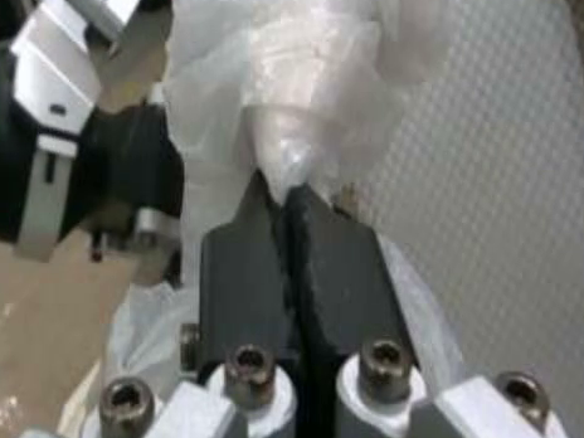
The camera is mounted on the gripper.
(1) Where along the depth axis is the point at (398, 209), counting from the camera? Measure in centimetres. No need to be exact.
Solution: It's 25 cm away.
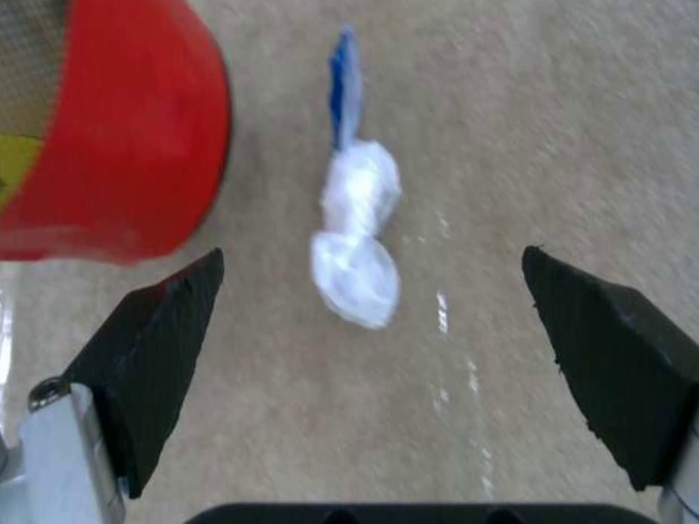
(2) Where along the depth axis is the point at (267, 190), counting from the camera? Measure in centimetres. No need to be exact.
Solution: It's 39 cm away.
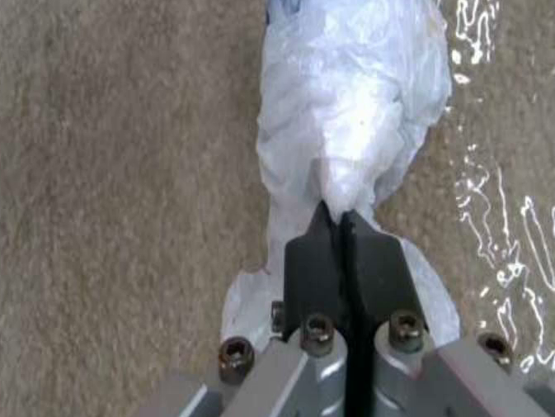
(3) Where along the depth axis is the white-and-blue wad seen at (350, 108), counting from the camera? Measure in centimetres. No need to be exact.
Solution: It's 13 cm away.
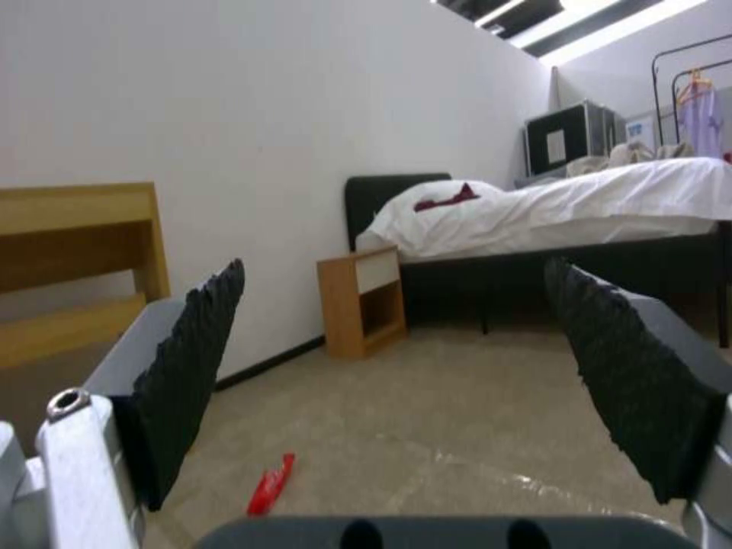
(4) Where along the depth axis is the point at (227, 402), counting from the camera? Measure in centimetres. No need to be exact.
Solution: It's 183 cm away.
